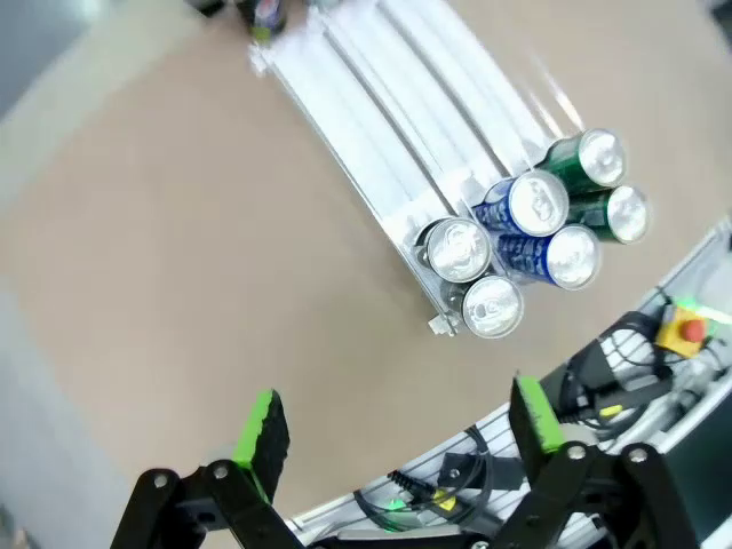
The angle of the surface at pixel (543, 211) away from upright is 85 deg.
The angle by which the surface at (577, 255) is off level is 1 deg.
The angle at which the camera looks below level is 85 deg.
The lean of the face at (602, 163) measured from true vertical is 87 deg.
